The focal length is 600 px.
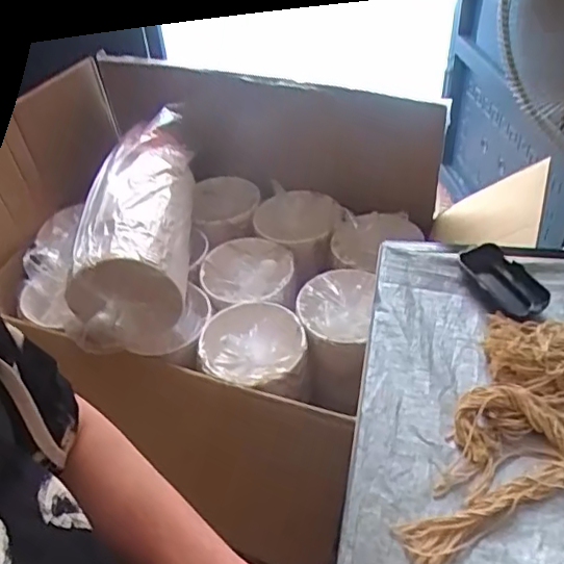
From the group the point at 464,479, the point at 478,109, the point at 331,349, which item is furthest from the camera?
the point at 478,109

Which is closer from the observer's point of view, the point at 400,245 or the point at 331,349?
the point at 400,245

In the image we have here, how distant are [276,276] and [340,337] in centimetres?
16.6

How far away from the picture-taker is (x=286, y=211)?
3.379 ft

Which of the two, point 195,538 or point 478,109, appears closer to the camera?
point 195,538

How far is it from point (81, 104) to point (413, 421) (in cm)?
83.3

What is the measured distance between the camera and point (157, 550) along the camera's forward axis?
1.437 ft

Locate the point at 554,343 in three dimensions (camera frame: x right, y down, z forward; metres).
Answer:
(0.268, 0.061, 0.590)

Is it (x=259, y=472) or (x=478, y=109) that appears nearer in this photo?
(x=259, y=472)

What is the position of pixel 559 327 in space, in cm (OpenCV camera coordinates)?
(28.1, 4.6, 60.8)

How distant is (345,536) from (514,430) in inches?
7.14

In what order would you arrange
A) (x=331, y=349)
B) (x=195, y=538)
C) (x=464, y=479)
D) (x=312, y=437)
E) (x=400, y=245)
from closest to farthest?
(x=195, y=538), (x=464, y=479), (x=400, y=245), (x=312, y=437), (x=331, y=349)

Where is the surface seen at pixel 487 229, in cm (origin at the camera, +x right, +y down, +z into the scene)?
(35.8, -9.2, 104.5)

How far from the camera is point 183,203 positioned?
963 mm

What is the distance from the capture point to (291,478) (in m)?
0.819

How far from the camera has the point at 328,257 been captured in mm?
1008

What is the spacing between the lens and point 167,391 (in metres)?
0.875

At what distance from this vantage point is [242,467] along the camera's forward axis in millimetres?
845

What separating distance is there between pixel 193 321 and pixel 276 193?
0.925 ft

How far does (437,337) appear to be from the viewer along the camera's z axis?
643 mm

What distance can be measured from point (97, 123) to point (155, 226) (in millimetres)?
363

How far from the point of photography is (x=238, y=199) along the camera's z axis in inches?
43.31

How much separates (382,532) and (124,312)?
1.542 ft
